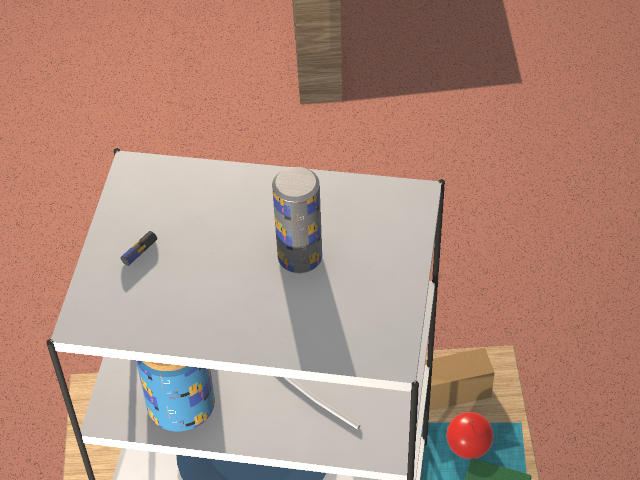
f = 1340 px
Estimate the distance from the camera to the box seen at x=461, y=378. Use a full sentence. Answer: The z-distance from the camera to the box seen at x=461, y=378 is 7.0 ft.
Which is the far one, the battery seen at x=138, y=248 or pixel x=545, y=455? Use a full sentence. Answer: Looking at the battery seen at x=138, y=248 and pixel x=545, y=455, the one further back is pixel x=545, y=455.
camera to the can seen at x=297, y=219 distance pls
Use a full sentence. Answer: As far as I can tell, the can seen at x=297, y=219 is 4.9 ft from the camera.
For this photo, is pixel x=198, y=29 or pixel x=311, y=207 closer to the camera? Use a full sentence. Answer: Looking at pixel x=198, y=29 and pixel x=311, y=207, the camera sits closer to pixel x=311, y=207.
Is it the case that pixel x=285, y=386 is closer to the camera than pixel x=557, y=198? Answer: yes
Along the viewing direction, how far away is pixel x=267, y=463? Tell me briefly. Answer: Pixel x=267, y=463 lies at roughly 5.4 ft from the camera.
I need to know: is pixel x=379, y=222 over 2.4 ft from the camera? Answer: yes
